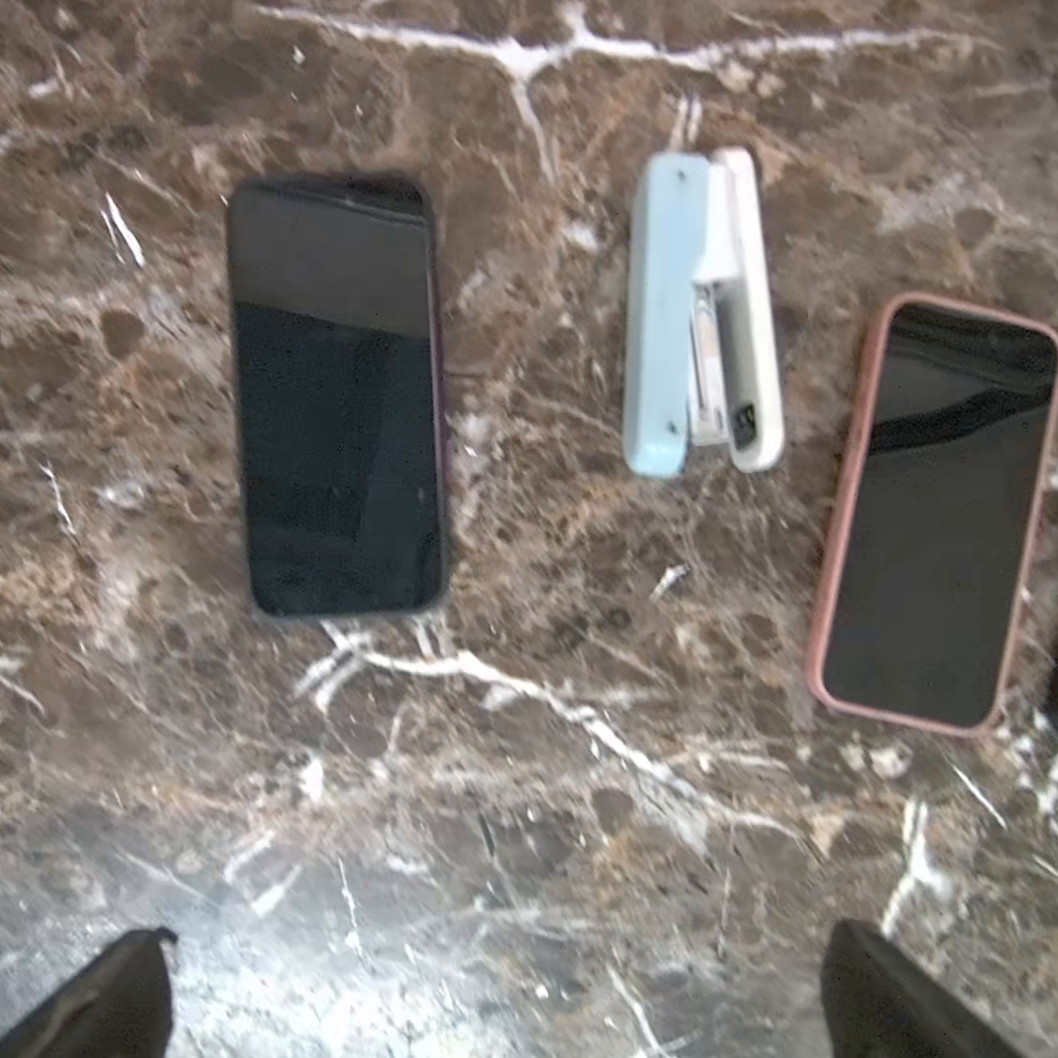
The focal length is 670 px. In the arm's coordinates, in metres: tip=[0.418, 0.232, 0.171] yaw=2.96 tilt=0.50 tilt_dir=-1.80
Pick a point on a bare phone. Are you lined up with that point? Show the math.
Bare phone: pixel (339, 395)
Spot straight below the gripper: (477, 740)
Error right in the image ≈ -0.050 m
Error up in the image ≈ 0.119 m
Image right, in the arm's axes = (cos(yaw), sin(yaw)) = (cos(2.96), sin(2.96)) = (-0.984, 0.181)
Image up, in the arm's axes = (-sin(yaw), cos(yaw)) = (-0.181, -0.984)
Move = error right · image right + error up · image up = -0.050 · (-0.984, 0.181) + 0.119 · (-0.181, -0.984) = (0.028, -0.126) m
New position = tip + move = (0.418, 0.232) + (0.028, -0.126) = (0.446, 0.106) m
Length of the move = √(0.028² + (-0.126)²) = 0.129 m
Lined up (within 0.02 m)? 0.129 ≥ 0.02, so no
